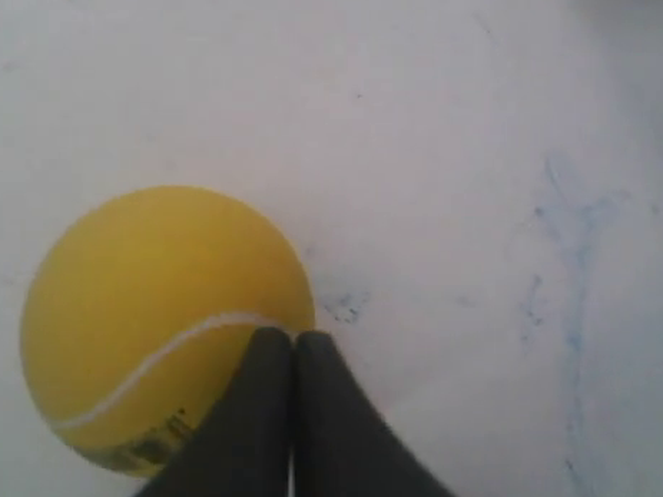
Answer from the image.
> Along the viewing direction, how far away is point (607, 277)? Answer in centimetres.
18.7
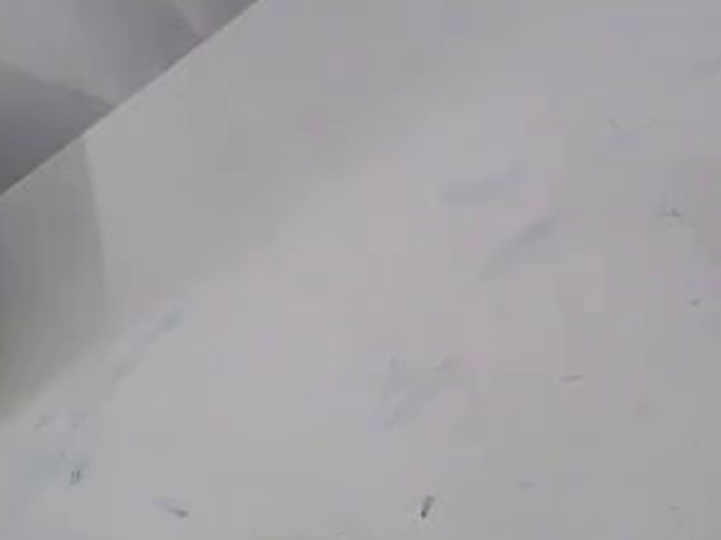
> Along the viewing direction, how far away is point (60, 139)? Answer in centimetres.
73.6
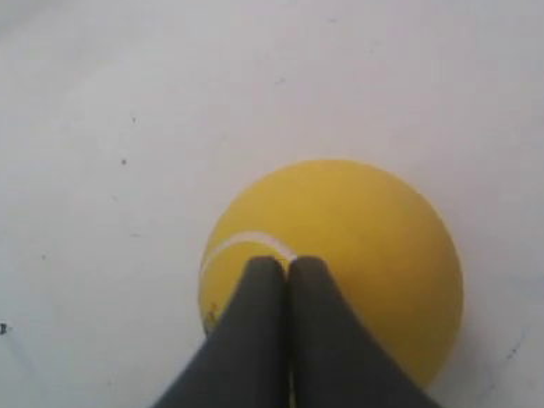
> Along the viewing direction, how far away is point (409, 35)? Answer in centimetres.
19.0
